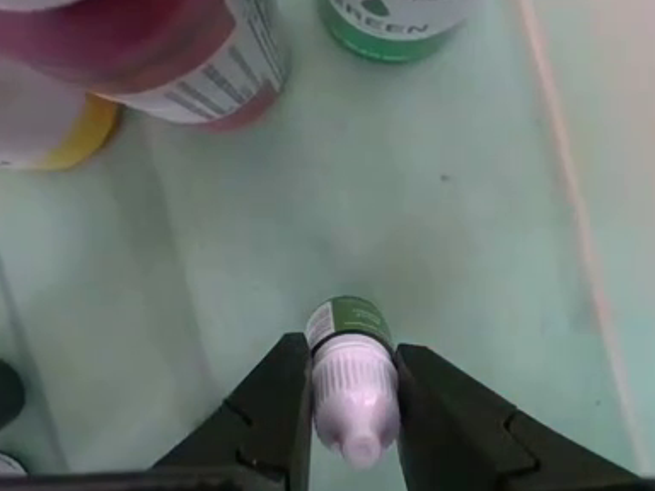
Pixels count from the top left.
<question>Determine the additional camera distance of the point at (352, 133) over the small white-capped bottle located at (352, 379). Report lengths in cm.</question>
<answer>3.8</answer>
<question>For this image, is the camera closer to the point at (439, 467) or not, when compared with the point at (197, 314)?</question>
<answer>Yes.</answer>
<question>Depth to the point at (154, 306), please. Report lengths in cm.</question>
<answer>13.5</answer>
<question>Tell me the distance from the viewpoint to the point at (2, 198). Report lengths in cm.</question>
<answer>13.2</answer>
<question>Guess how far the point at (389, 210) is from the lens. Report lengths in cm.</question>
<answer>13.3</answer>
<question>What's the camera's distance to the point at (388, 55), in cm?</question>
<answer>11.8</answer>
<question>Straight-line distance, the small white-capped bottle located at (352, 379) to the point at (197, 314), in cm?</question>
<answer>5.6</answer>
